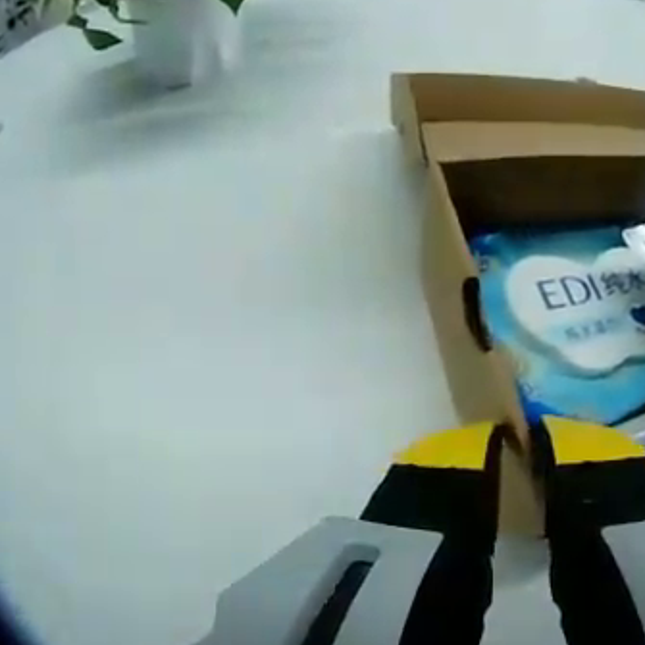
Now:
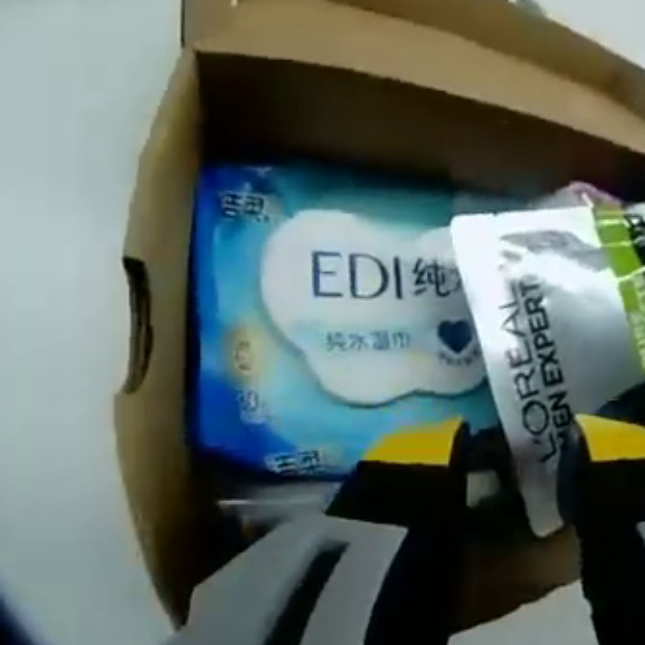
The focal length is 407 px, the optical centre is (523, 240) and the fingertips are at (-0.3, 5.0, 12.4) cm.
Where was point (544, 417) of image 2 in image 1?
out of view
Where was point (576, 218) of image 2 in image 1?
out of view
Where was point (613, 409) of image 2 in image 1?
out of view
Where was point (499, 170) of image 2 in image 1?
[631, 197]
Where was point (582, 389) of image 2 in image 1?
out of view
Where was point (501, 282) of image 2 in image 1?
out of view
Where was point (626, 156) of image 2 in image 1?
out of view
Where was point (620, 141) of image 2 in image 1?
out of view
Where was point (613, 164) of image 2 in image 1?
out of view
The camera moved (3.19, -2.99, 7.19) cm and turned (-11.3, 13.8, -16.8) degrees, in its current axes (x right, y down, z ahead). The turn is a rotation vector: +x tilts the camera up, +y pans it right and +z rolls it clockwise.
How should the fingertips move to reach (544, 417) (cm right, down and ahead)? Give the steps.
Same point in image 1: out of view, so can't triangulate
Depth ~ 13.1 cm
Right of the camera ~ 0.7 cm
Down from the camera ~ 6.1 cm
From the fingertips = (right, down, depth) - fingertips = (0.7, 6.1, 13.1) - (-0.3, 5.0, 12.4) = (1.0, 1.1, 0.7) cm
Would the fingertips close on that exact spot? maybe
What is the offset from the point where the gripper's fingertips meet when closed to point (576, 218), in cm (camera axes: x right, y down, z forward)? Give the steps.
Same point in image 1: out of view, so can't triangulate
Depth ~ 16.6 cm
Right of the camera = (x - centre x) * depth / focal length = (576 - 523) * 16.6 / 407 = 2.2 cm
Down from the camera = (y - centre y) * depth / focal length = (218 - 240) * 16.6 / 407 = -0.9 cm
From the fingertips = (right, down, depth) - fingertips = (2.2, -0.9, 16.6) - (-0.3, 5.0, 12.4) = (2.5, -5.9, 4.2) cm
Would the fingertips close on that exact spot? no
